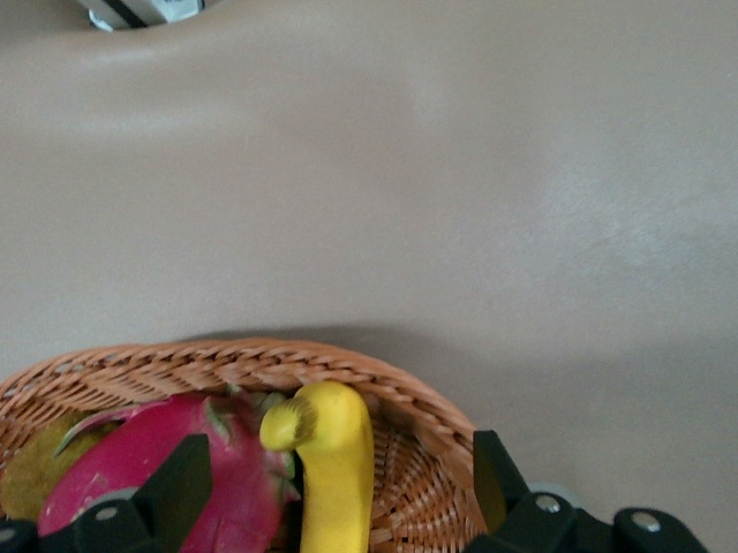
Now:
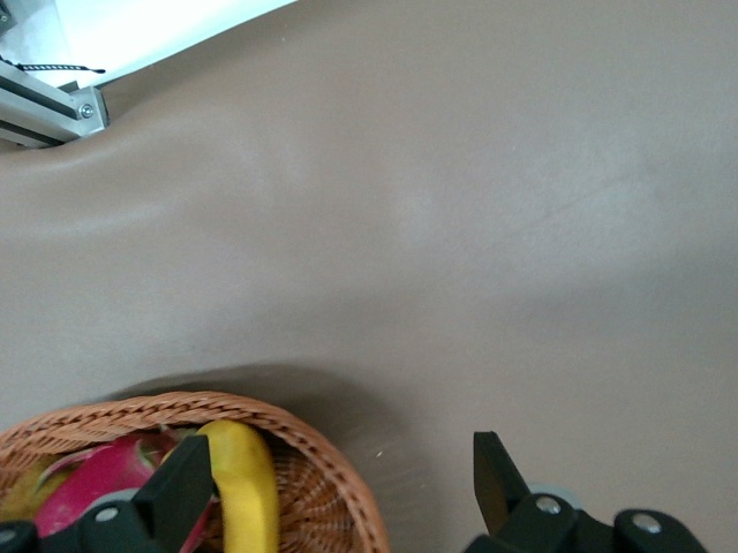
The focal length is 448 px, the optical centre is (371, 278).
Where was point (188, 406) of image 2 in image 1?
[278, 359]
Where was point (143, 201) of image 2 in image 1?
[234, 107]
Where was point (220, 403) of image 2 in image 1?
[324, 359]
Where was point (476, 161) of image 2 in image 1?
[671, 91]
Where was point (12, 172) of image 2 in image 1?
[78, 57]
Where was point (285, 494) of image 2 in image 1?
[379, 501]
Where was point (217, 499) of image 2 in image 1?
[299, 495]
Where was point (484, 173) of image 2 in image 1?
[681, 107]
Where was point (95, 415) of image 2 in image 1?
[148, 359]
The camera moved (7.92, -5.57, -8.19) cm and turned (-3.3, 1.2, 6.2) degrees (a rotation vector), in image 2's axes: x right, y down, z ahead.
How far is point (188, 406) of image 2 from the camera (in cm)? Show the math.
Match in image 1: (278, 359)
Lens distortion: small
With the camera's turn undone = (278, 359) rotated by (3.3, -1.2, -6.2) degrees = (277, 343)
Shift in x = 277 - 188 = 89 px
Pixels from centre = 277 - 371 = -94 px
Depth = (focal length * move right - pixels from centre * move ahead) / shift = (448 * 7.92 - (-94) * (-8.19)) / 89 = (3548.16 - 769.86) / 89 = 2778.3 / 89 = 31.2 cm
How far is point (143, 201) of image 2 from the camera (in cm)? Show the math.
Match in image 1: (234, 107)
Lens distortion: small
With the camera's turn undone = (234, 107) rotated by (3.3, -1.2, -6.2) degrees = (201, 92)
Shift in y = 92 - 201 = -109 px
Pixels from centre = 92 - 278 = -186 px
Depth = (focal length * move down - pixels from centre * move ahead) / shift = (448 * (-5.57) - (-186) * (-8.19)) / (-109) = (-2495.36 - 1523.34) / (-109) = -4018.7 / (-109) = 36.9 cm
